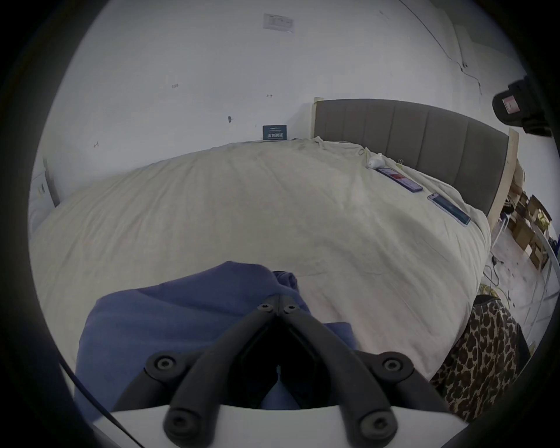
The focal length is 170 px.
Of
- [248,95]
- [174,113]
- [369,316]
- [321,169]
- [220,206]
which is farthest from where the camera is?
[248,95]

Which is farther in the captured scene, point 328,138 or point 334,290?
point 328,138

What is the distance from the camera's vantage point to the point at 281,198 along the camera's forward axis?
315 mm

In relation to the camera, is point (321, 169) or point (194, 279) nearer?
point (194, 279)

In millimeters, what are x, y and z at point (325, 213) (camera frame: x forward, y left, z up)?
(275, -77, 19)

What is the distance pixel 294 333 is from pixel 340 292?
0.346 ft

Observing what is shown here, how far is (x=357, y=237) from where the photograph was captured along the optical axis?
0.744ft

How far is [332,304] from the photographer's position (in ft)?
0.479

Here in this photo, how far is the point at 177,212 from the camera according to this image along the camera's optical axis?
27.0cm

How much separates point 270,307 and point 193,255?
0.148m

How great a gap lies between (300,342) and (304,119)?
1321mm

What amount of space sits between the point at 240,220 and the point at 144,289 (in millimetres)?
169

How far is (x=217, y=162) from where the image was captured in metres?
0.534

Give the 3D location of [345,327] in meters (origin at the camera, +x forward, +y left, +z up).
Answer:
(0.113, -0.053, -0.085)

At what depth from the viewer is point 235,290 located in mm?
126

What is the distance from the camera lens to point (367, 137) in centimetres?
64.4

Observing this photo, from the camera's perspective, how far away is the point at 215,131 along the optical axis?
0.897m

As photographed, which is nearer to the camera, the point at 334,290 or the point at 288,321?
the point at 288,321

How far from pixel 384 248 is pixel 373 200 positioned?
15.2 centimetres

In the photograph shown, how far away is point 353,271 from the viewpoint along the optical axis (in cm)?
17.8

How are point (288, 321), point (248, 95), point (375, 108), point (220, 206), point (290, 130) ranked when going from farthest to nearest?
point (290, 130)
point (248, 95)
point (375, 108)
point (220, 206)
point (288, 321)

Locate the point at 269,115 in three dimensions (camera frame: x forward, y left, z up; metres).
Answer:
(0.968, 0.079, 0.744)
